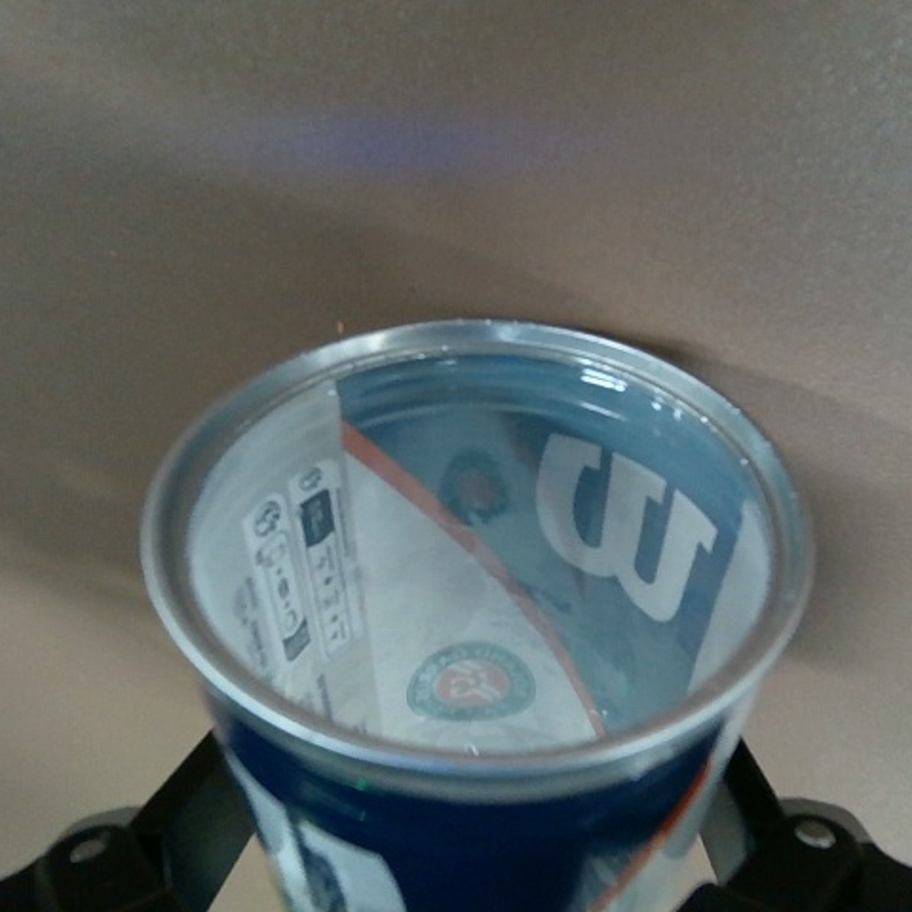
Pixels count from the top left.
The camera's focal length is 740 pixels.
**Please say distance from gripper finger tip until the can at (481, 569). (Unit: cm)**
4.4 cm

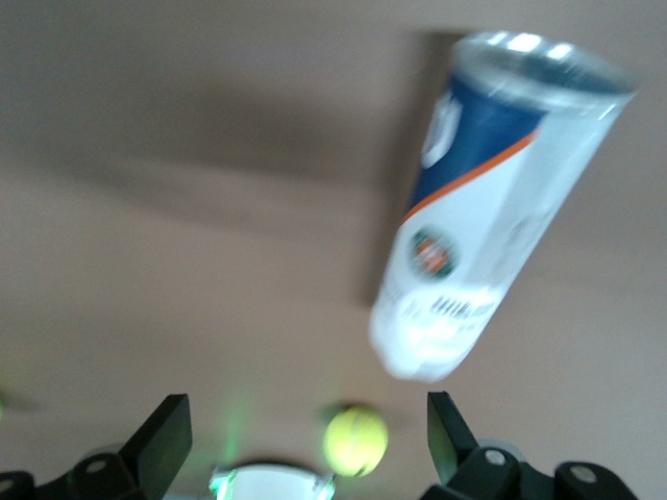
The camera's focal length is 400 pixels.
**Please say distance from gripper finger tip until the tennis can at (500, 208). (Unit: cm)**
11.7 cm

